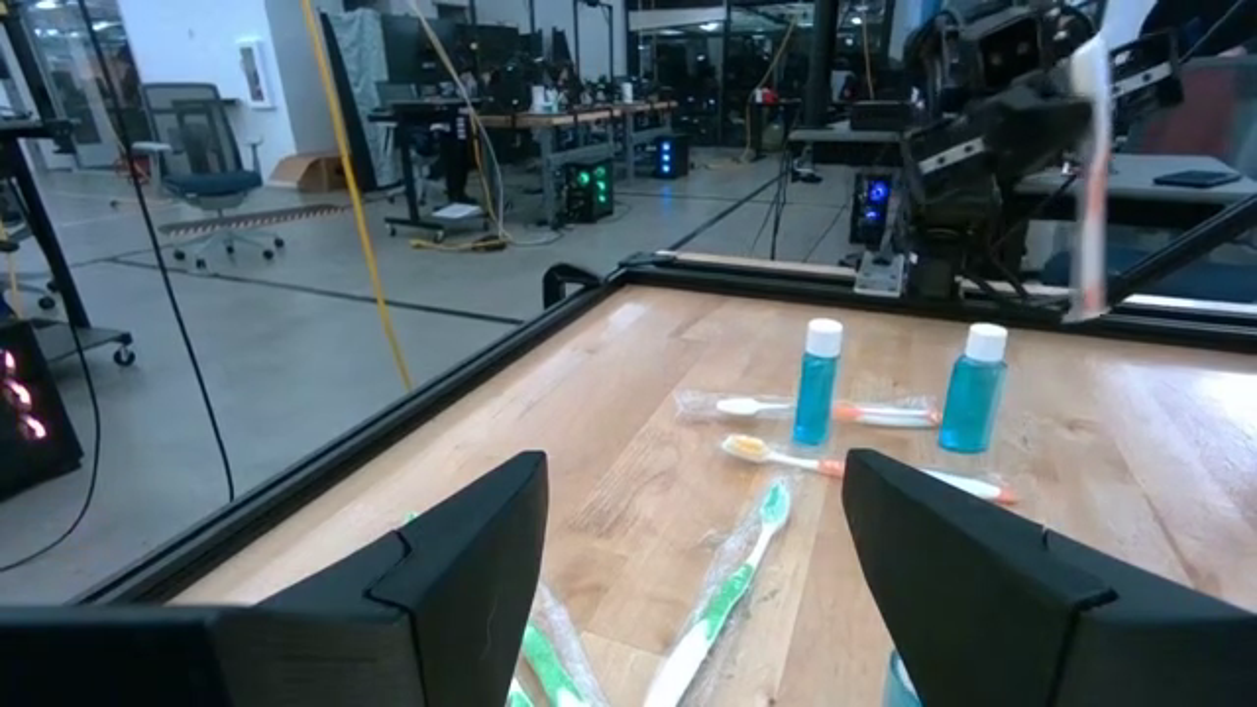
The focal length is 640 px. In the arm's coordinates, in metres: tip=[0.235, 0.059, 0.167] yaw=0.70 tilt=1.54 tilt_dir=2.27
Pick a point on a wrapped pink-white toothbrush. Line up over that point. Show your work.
Wrapped pink-white toothbrush: pixel (1087, 177)
Where the gripper would land: below the picture
Offset right in the picture ≈ 0.285 m
Offset up in the picture ≈ 0.331 m
Picture right, in the arm's axes = (cos(yaw), sin(yaw)) = (cos(0.70), sin(0.70)) = (0.765, 0.644)
Picture up, in the arm's axes = (-sin(yaw), cos(yaw)) = (-0.644, 0.765)
Move = offset right * picture right + offset up * picture up = 0.285 * (0.765, 0.644) + 0.331 * (-0.644, 0.765) = (0.005, 0.437) m
Target = tip + move = (0.235, 0.059) + (0.005, 0.437) = (0.240, 0.496) m
Distance to move = sqrt(0.005^2 + 0.437^2) = 0.437 m
Lined up to begin with (within 0.02 m)? 0.437 >= 0.02, so no
